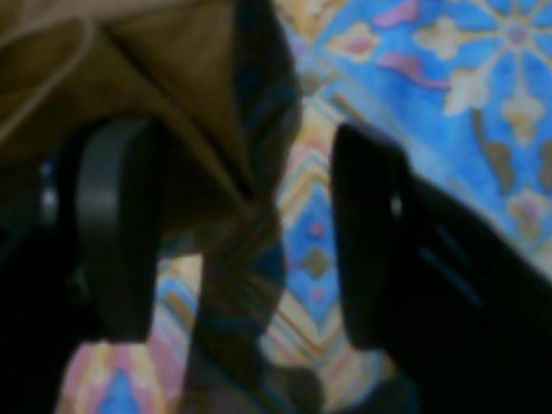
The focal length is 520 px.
[request] Give me the range from the camera to point (281, 258). Round it.
[reply] Around 16 cm.
[request] How far does the table at pixel (532, 47) sit from point (436, 146)? Round it.
[reply] Around 4 cm.
[request] Could you estimate how far the table at pixel (532, 47) is from the camera? Round it.
[reply] Around 16 cm.
[request] Between point (161, 388) and point (281, 258), what's the distance? Round it.
[reply] Around 5 cm.
[request] Report the depth value at point (157, 22). Round it.
[reply] Around 11 cm.
[request] Measure the straight-line distance from point (520, 137) to point (157, 22). Round it.
[reply] Around 11 cm.
[request] I'd like the distance from the camera to point (520, 137). Round it.
[reply] Around 16 cm.
